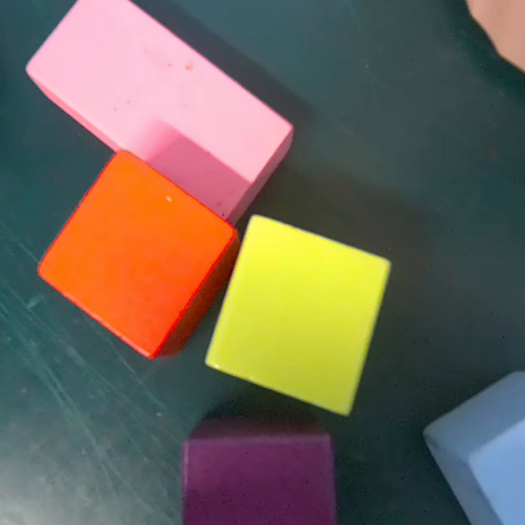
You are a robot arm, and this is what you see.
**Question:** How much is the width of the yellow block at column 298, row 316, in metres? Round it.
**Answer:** 0.03 meters

